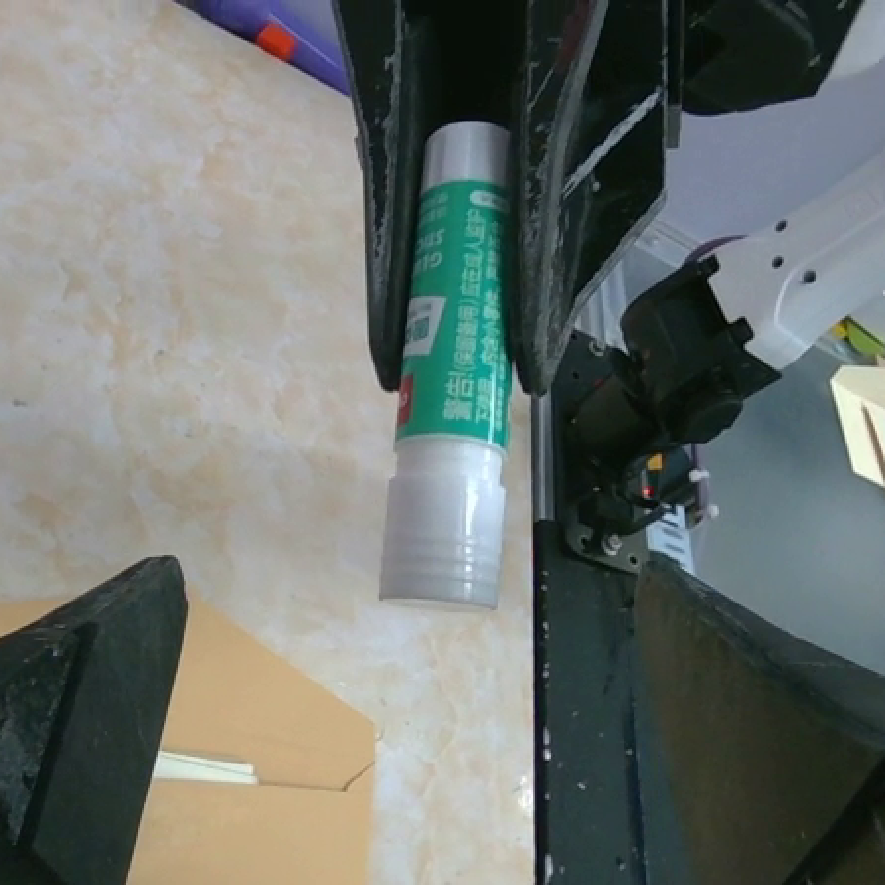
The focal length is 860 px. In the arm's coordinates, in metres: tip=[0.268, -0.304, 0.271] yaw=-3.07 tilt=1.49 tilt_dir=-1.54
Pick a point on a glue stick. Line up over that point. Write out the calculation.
Glue stick: at (443, 532)
Where the gripper would land: (403, 584)
Offset right in the image ≈ -0.002 m
Offset up in the image ≈ 0.000 m
Image right, in the arm's axes = (cos(yaw), sin(yaw)) = (cos(-3.07), sin(-3.07)) = (-0.997, -0.072)
Image up, in the arm's axes = (-sin(yaw), cos(yaw)) = (0.072, -0.997)
Move = offset right × image right + offset up × image up = -0.002 × (-0.997, -0.072) + 0.000 × (0.072, -0.997) = (0.002, 0.000) m
New position = tip + move = (0.268, -0.304) + (0.002, 0.000) = (0.270, -0.304) m
Distance to move = √(0.002² + 0.000²) = 0.002 m
Lined up already (within 0.02 m)? 0.002 < 0.02, so yes
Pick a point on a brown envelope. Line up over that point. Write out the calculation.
Brown envelope: at (245, 878)
Where the gripper would land: (403, 584)
Offset right in the image ≈ 0.056 m, ignoring height (the point only appears left of the landing spot because of the viewpoint)
Offset up in the image ≈ -0.006 m
Image right, in the arm's axes = (cos(yaw), sin(yaw)) = (cos(-3.07), sin(-3.07)) = (-0.997, -0.072)
Image up, in the arm's axes = (-sin(yaw), cos(yaw)) = (0.072, -0.997)
Move = offset right × image right + offset up × image up = 0.056 × (-0.997, -0.072) + (-0.006) × (0.072, -0.997) = (-0.056, 0.002) m
New position = tip + move = (0.268, -0.304) + (-0.056, 0.002) = (0.212, -0.302) m
Distance to move = √((-0.056)² + 0.002²) = 0.056 m
Lined up already (within 0.02 m)? 0.056 ≥ 0.02, so no
